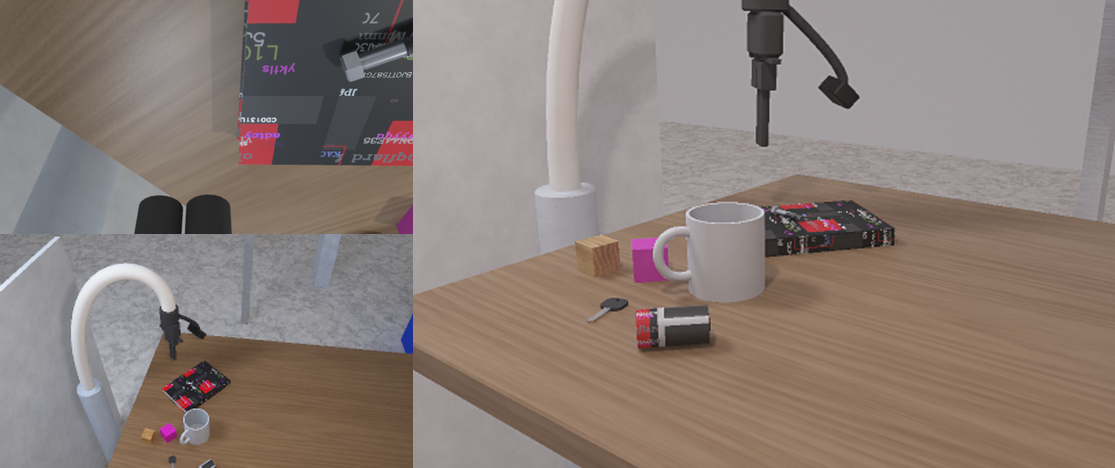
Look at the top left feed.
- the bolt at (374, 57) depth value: 152 mm.
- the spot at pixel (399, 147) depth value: 205 mm.
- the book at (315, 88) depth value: 176 mm.
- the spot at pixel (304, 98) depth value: 181 mm.
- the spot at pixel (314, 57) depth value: 163 mm.
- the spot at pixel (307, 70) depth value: 169 mm.
